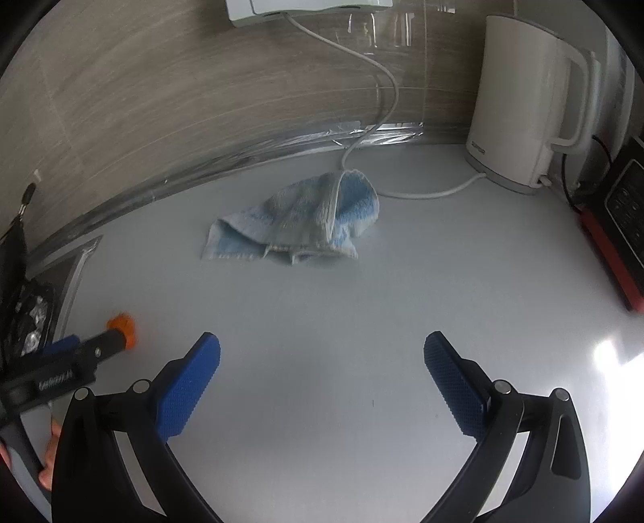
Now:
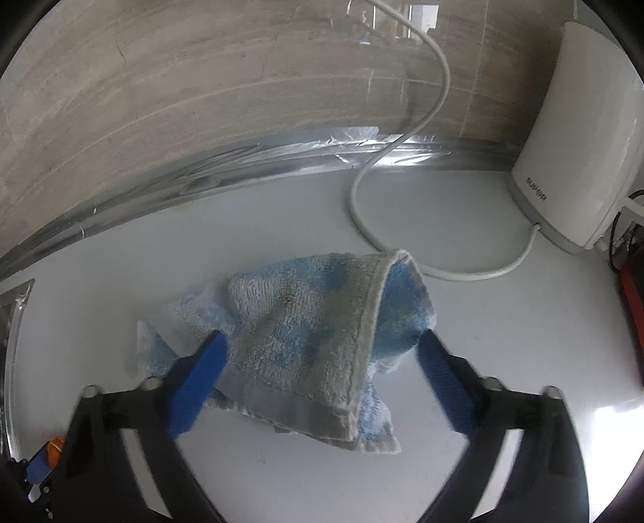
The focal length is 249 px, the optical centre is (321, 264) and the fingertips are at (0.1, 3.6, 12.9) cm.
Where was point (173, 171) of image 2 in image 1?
[228, 153]
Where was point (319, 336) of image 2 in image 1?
[315, 205]
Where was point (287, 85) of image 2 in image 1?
[299, 99]
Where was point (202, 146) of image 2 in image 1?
[247, 137]
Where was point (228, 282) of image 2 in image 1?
[269, 199]
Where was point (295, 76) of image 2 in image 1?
[303, 93]
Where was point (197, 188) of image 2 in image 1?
[243, 164]
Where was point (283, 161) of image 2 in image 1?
[299, 146]
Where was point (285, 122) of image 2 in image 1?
[300, 121]
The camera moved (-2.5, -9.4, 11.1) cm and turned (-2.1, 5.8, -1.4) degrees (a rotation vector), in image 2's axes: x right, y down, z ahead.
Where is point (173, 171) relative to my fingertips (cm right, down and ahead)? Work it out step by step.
In image 1: (228, 153)
Lens distortion: too large to triangulate
Estimated depth ≈ 20.1 cm
Right of the camera ≈ -14.5 cm
Down from the camera ≈ -9.2 cm
From the fingertips = (right, down, depth) - fingertips = (-14.5, -9.2, 20.1) - (0.1, 3.6, 12.9) = (-14.6, -12.8, 7.2) cm
Is that point where the fingertips would close? no
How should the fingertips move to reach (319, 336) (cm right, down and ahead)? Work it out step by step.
In image 1: (315, 205)
Lens distortion: small
Without the rotation = (315, 205) rotated by (2.1, -5.8, 1.4) degrees = (291, 194)
Parallax in y = 194 - 336 = -142 px
Pixels from centre = 194 - 264 = -70 px
Depth = (focal length × move down - pixels from centre × move ahead) / parallax = (249 × (-9.4) - (-70) × 11.1) / (-142) = (-2340.6 - (-777)) / (-142) = -1563.6 / (-142) = 11.0 cm
Right of the camera = (x - centre x) × depth / focal length = (319 - 321) × 11.0 / 249 = -0.1 cm
Down from the camera = (y - centre y) × depth / focal length = (336 - 264) × 11.0 / 249 = 3.2 cm
From the fingertips = (right, down, depth) - fingertips = (-0.1, 3.2, 11.0) - (0.1, 3.6, 12.9) = (-0.2, -0.4, -1.9) cm
Is that point where the fingertips would close? yes
